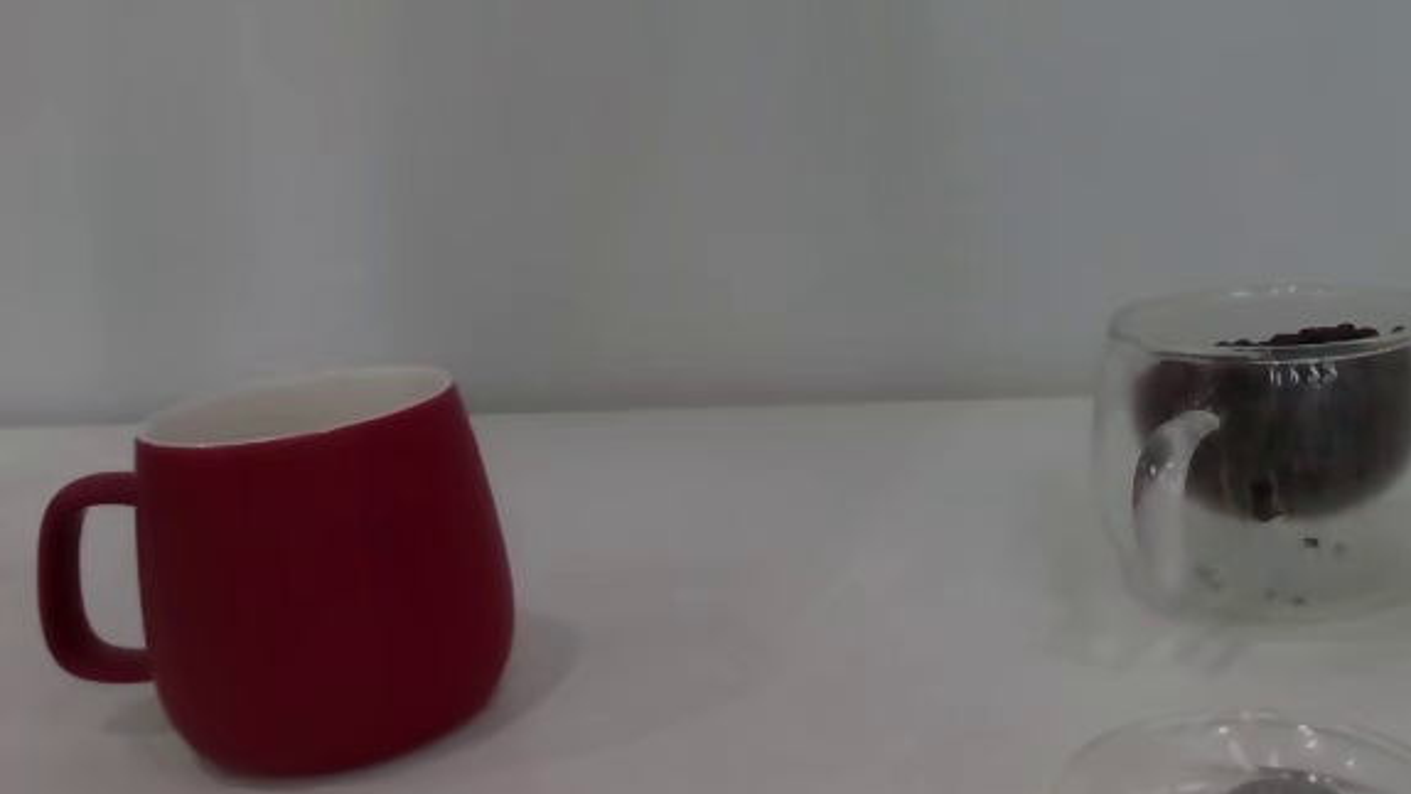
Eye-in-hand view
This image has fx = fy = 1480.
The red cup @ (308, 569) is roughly 12.0 centimetres across.
